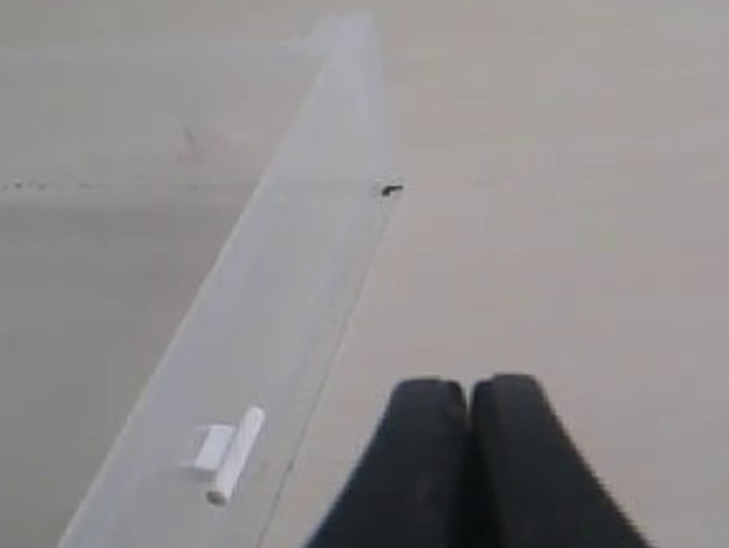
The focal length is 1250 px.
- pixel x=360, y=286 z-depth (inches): 17
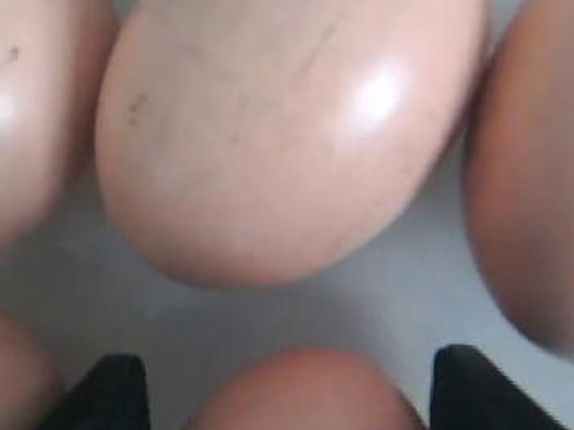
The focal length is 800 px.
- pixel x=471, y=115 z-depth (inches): 4
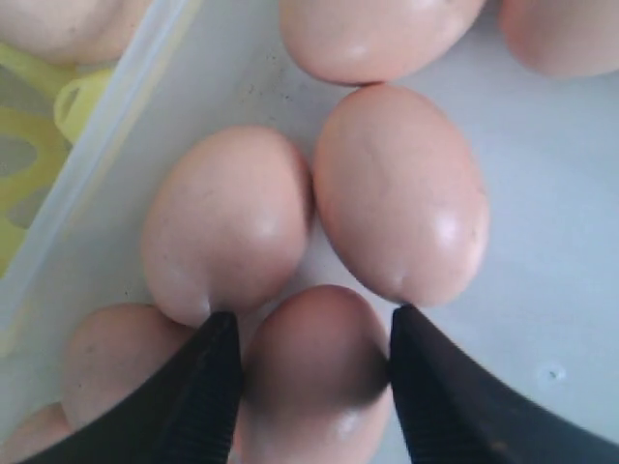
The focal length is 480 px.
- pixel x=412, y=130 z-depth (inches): 4
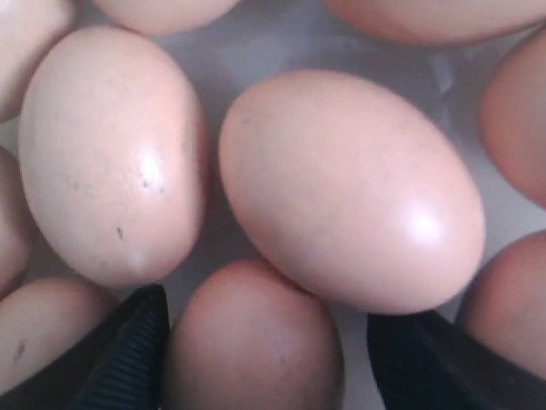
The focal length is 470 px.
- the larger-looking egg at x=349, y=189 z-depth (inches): 3
